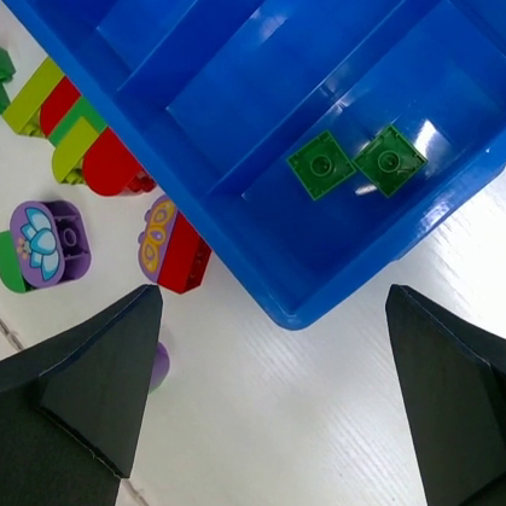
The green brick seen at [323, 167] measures 3.1 cm across.
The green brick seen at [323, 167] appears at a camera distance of 29.2 cm.
